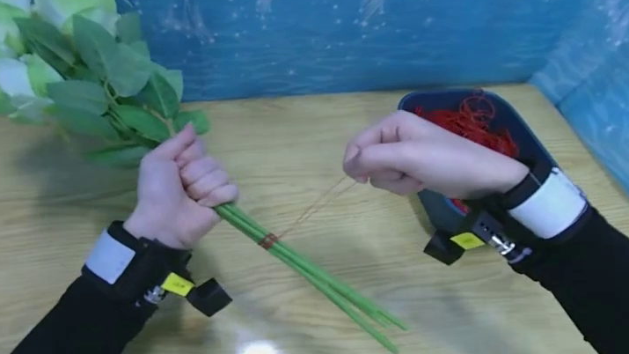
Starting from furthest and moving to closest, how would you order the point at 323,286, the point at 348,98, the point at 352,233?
the point at 348,98
the point at 352,233
the point at 323,286

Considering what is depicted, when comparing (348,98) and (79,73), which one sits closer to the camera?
(79,73)

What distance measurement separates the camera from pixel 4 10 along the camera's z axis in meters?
0.346

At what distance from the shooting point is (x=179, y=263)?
32.4 centimetres

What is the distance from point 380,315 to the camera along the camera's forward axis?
331 millimetres

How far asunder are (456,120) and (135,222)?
18.95 inches

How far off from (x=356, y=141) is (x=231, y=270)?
220 millimetres

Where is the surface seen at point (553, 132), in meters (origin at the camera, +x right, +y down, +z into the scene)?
(0.368, -0.072, 0.730)

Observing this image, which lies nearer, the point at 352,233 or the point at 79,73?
the point at 79,73

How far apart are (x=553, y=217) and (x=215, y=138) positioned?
0.431 m

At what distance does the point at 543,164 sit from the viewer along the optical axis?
0.308 meters

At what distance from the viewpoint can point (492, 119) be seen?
650 mm

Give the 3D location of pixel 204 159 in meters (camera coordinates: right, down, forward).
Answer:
(-0.093, -0.016, 0.345)

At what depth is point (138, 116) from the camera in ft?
1.138

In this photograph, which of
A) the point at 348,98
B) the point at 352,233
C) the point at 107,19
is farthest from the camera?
the point at 348,98

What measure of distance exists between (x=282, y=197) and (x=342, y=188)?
8.7cm

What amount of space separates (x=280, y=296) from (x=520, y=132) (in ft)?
1.356

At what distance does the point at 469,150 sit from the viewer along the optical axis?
1.032ft

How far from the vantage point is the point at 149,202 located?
0.307 m

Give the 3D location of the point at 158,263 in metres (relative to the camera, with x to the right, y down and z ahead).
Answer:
(-0.120, 0.073, 0.304)

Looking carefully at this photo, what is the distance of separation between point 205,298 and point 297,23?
39.5 cm

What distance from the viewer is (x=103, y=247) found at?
0.961 feet
